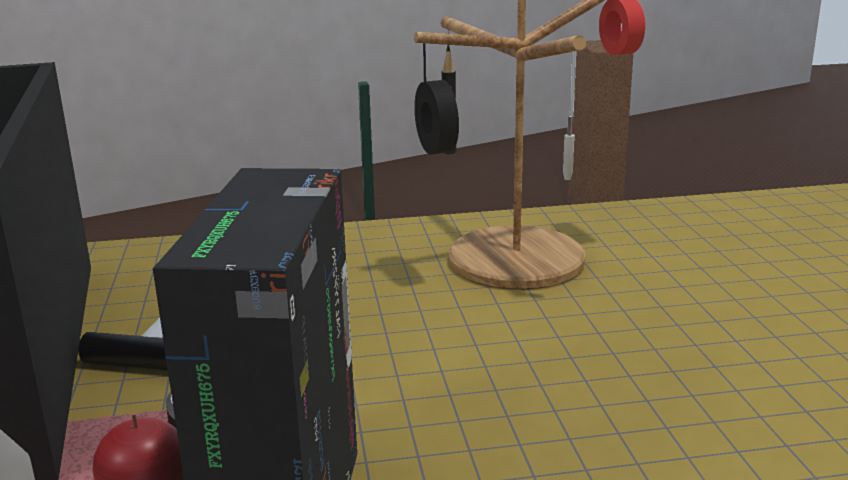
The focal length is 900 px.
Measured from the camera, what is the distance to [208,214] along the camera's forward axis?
19.47 inches

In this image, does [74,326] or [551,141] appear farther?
[551,141]

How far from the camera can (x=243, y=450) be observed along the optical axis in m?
0.468

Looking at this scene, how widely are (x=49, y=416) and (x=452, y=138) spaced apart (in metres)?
0.417

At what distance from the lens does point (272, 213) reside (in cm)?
49.4

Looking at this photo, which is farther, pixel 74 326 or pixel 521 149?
pixel 521 149

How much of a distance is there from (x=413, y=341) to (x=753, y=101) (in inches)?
172.46

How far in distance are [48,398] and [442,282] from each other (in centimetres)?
40.5

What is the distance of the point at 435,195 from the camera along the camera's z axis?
3.491 meters

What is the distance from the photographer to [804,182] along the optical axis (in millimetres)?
3545

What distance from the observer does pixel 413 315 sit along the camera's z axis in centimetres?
84.7

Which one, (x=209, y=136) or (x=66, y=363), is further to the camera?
(x=209, y=136)

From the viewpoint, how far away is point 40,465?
616 millimetres

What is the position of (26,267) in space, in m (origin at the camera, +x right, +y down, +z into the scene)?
(-0.268, 0.019, 0.609)

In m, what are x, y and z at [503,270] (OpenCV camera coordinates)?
(0.080, 0.031, 0.903)

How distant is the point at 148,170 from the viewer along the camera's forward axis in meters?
3.404

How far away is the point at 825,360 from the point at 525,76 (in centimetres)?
347.8
